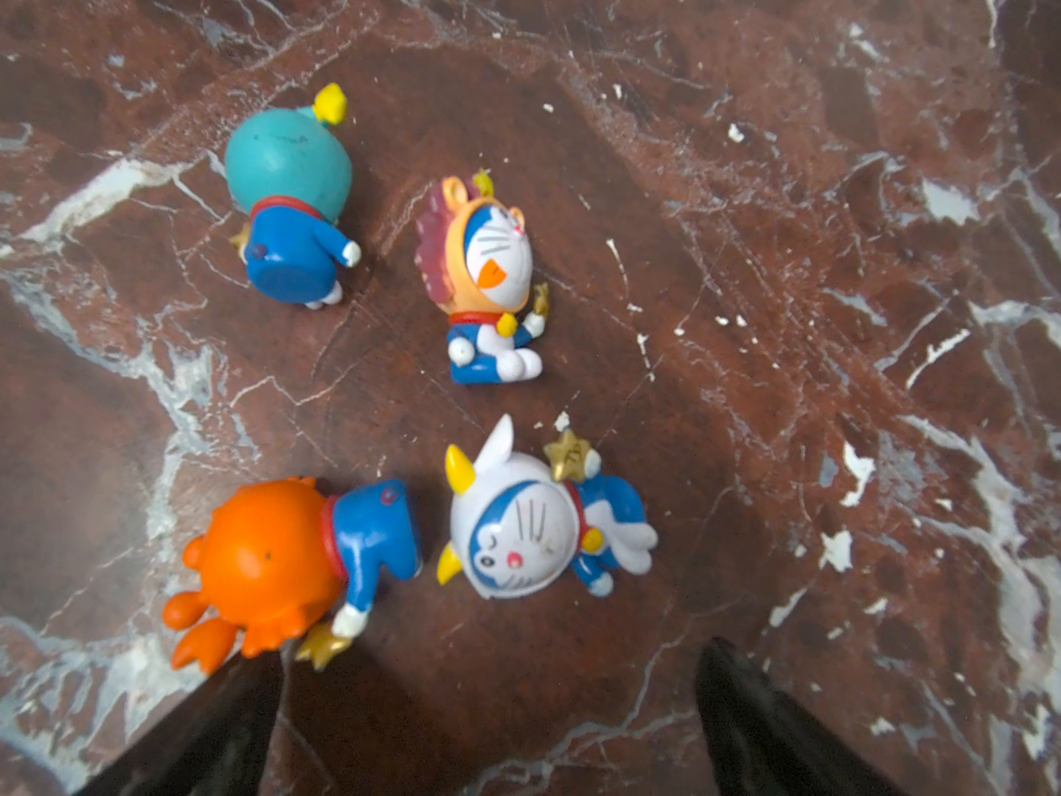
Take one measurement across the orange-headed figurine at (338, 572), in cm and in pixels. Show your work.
Actual size ≈ 4.2 cm
Edge pixels: (200, 577), (417, 570)
Apparent size = √((417 − 200)² + (577 − 570)²) = 217 px
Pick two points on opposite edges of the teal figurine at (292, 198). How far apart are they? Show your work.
Actual size ≈ 2.6 cm
Edge pixels: (237, 204), (348, 194)
Apparent size = √((348 − 237)² + (204 − 194)²) = 111 px
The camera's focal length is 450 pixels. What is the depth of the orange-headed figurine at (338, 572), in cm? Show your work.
Depth = focal length × actual size ÷ apparent size = 450 × 4.2 ÷ 217 = 8.7 cm
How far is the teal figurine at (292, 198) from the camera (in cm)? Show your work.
Depth = focal length × actual size ÷ apparent size = 450 × 2.6 ÷ 111 = 10.5 cm
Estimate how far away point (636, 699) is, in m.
0.111
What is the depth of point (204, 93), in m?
0.136
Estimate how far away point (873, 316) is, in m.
0.142
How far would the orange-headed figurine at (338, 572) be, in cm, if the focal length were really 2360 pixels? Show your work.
Depth = focal length × actual size ÷ apparent size = 2360 × 4.2 ÷ 217 = 45.7 cm
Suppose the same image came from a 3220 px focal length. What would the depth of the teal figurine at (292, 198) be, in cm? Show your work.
Depth = focal length × actual size ÷ apparent size = 3220 × 2.6 ÷ 111 = 75.4 cm
